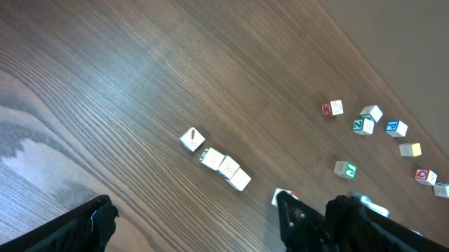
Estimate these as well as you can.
Which would a vertical shutter slit moving right-to-left across the frame expose last, the sketch cube at (372,113) or the whitish block at (192,139)?
The whitish block
Approaching the whitish block at (192,139) to sweep it apart from the sketch cube at (372,113): come at it from the left or right, in camera terms?
Right
